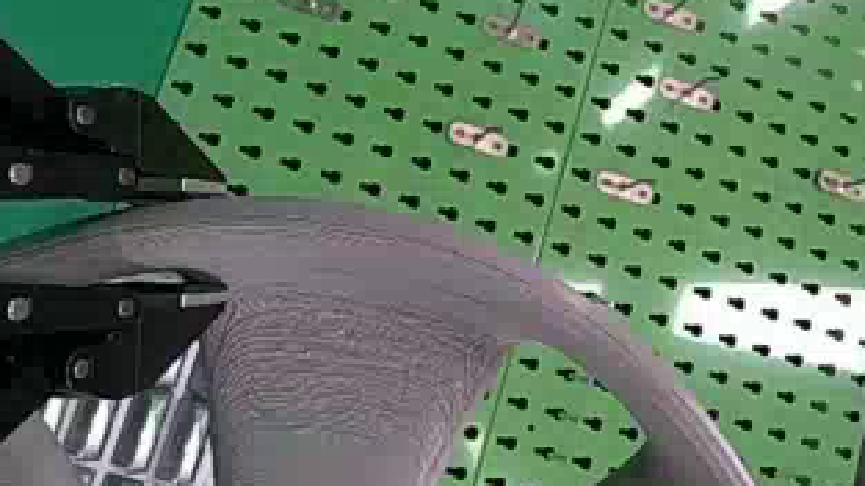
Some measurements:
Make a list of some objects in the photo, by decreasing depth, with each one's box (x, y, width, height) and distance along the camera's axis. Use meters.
metal pegboard hook: [655, 72, 72, 41]; 0.770 m
metal pegboard hook: [597, 171, 61, 36]; 0.750 m
metal pegboard hook: [448, 122, 66, 35]; 0.733 m

